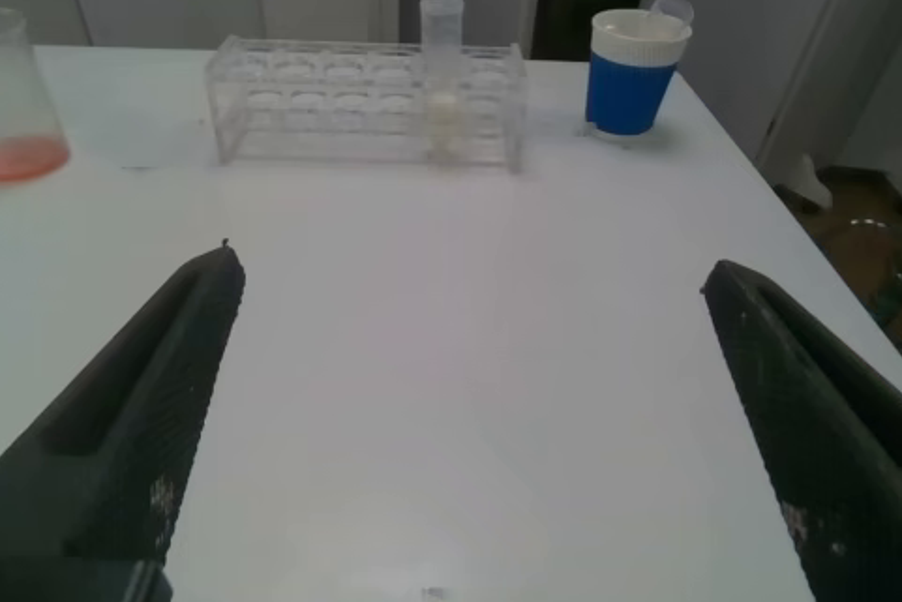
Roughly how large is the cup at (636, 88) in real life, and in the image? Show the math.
Physical size ≈ 10.2 cm
Endpoints: (633, 134), (643, 10)
Apparent size = √((643 - 633)² + (134 - 10)²) = 124 px
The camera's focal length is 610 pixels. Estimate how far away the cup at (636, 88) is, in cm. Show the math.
Distance = focal length · physical size / apparent size = 610 · 10.2 / 124 = 50.2 cm
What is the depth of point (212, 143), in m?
0.506
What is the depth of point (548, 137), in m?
0.526
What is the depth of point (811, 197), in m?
1.704
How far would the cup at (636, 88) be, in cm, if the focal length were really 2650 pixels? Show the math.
Distance = focal length · physical size / apparent size = 2650 · 10.2 / 124 = 218.0 cm
